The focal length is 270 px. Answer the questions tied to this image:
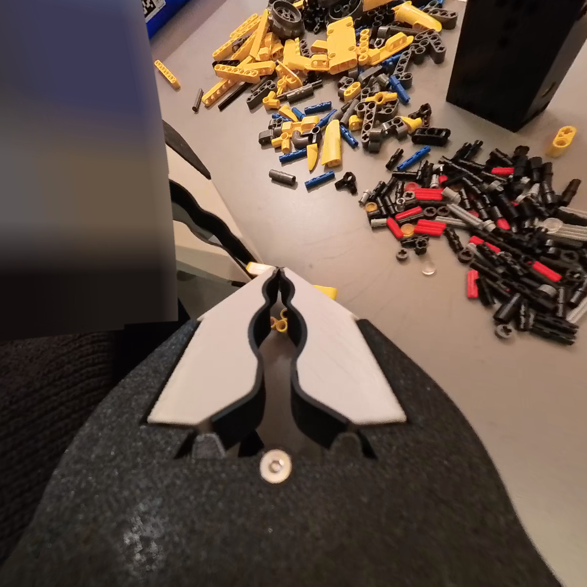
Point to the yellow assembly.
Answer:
[280,323]

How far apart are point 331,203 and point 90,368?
190mm

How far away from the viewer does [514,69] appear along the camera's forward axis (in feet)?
0.523

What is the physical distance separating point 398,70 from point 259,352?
248 mm

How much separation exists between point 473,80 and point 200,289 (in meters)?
0.237

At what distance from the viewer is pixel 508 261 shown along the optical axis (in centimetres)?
15.0

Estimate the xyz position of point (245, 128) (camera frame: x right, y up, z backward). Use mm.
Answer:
(-49, 161, -264)

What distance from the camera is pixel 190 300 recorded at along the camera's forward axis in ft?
0.704

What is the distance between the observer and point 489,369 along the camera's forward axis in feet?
0.470

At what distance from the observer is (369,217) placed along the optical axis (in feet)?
0.613

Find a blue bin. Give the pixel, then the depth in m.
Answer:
[174,7], 0.389 m

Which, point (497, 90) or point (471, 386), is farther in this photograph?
point (497, 90)

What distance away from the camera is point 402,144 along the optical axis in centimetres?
20.6

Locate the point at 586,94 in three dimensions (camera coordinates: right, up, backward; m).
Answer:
(0.182, 0.124, -0.178)

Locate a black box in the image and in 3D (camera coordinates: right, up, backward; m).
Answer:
(517, 45), at (0.119, 0.132, -0.151)

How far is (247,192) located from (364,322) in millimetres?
183

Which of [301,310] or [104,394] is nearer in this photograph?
[301,310]

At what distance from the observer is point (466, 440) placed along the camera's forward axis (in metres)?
0.062

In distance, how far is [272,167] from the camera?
0.778 ft
